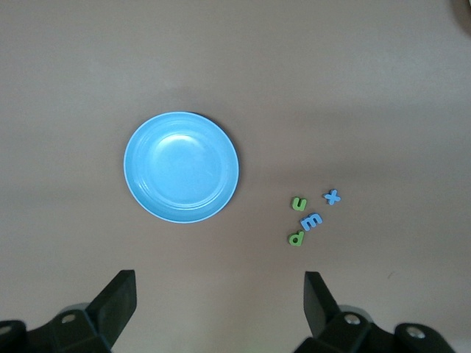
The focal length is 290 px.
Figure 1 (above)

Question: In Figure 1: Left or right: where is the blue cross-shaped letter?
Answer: Right

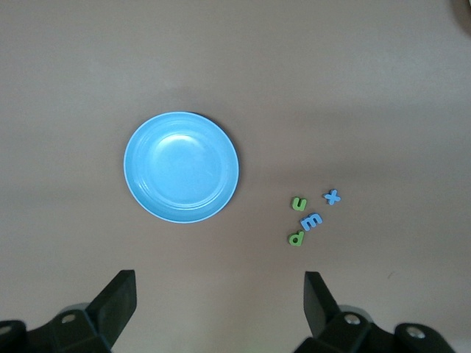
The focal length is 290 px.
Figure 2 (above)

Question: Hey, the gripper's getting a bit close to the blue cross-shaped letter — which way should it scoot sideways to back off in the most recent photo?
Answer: Left

